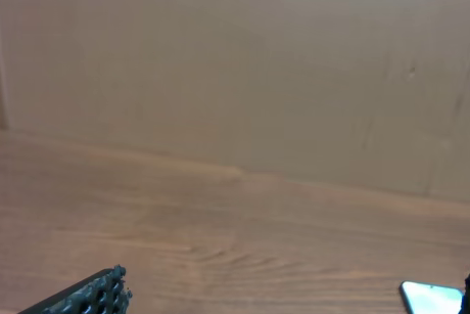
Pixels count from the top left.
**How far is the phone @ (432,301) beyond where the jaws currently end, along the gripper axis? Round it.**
I'd say 20 cm.

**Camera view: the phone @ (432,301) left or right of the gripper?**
My answer: right.

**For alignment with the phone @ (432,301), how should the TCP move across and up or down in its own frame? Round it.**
You'd move 17 cm right and 23 cm down.

